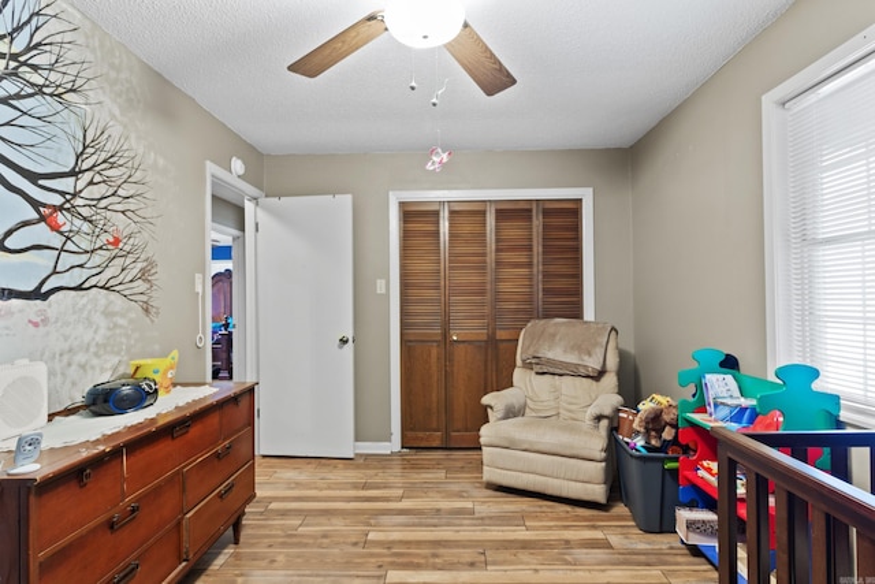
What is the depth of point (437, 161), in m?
2.602
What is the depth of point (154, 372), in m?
2.115
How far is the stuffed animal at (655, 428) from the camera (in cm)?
257.2
